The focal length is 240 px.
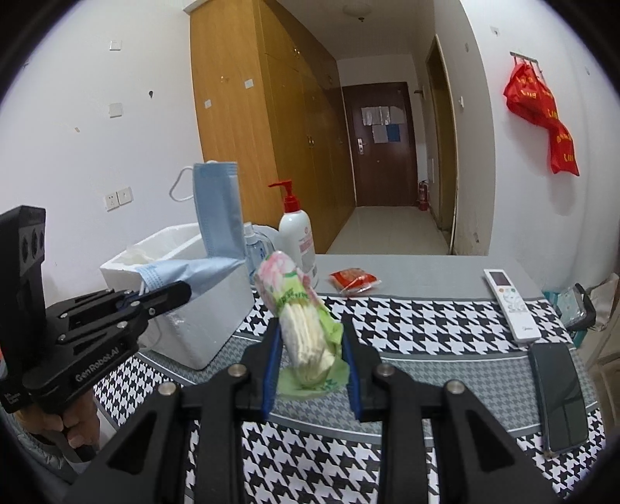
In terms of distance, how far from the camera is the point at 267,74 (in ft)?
3.791

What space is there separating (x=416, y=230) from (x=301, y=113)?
180.9 centimetres

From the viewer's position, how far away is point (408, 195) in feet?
11.309

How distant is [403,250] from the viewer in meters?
2.166

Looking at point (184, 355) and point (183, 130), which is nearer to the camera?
point (184, 355)

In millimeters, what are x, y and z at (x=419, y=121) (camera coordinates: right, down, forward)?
(1637, -2145, 2824)

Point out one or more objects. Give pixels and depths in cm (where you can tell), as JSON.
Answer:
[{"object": "phone", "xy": [560, 396]}, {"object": "pump bottle", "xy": [297, 237], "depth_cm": 37.6}, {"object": "remote", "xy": [512, 306], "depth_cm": 25.7}, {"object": "red packet", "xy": [353, 282], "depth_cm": 39.0}, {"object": "tissue pack", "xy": [302, 322], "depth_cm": 9.6}, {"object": "houndstooth table", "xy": [426, 330], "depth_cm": 29.3}]

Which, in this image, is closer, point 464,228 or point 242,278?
point 242,278

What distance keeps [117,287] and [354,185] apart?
378.8 cm

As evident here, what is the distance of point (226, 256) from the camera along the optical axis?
202 mm

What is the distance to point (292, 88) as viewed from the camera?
58.92 inches

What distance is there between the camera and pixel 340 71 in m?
2.825

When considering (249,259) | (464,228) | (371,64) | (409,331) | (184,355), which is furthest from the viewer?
(371,64)

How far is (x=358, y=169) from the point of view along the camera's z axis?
352.6cm

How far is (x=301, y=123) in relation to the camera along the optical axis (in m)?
1.699

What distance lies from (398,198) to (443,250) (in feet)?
5.689

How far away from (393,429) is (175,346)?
12.00 inches

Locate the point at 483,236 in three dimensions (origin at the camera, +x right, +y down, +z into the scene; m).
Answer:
(1.027, -0.162, 1.129)
